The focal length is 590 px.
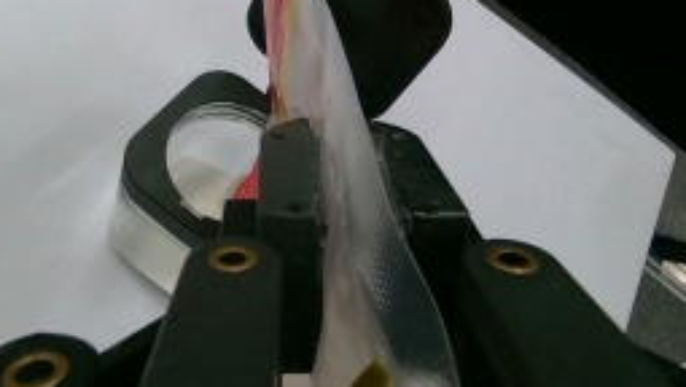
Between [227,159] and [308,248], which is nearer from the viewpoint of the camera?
[308,248]

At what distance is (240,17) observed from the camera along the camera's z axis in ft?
1.223

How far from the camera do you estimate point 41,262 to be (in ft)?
0.860

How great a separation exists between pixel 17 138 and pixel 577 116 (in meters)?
0.390

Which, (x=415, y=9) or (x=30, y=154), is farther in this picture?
(x=30, y=154)

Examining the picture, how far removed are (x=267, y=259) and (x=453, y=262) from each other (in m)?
0.029

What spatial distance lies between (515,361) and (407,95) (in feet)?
1.145

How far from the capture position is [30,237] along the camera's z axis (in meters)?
0.264

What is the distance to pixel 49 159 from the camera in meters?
0.283

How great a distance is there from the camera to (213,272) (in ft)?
0.241

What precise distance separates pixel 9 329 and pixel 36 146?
0.304ft

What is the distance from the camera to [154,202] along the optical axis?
0.701 ft

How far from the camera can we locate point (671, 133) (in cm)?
113.1

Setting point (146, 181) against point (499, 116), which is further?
point (499, 116)

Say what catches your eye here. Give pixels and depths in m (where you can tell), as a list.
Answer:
- packet [313,81]
- open container [192,173]: 0.314 m

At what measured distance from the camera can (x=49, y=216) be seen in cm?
27.2

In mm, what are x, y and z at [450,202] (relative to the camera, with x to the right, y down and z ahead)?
(16, 1, 90)

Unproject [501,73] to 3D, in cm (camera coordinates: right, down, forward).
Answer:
(11.8, -9.1, 45.1)
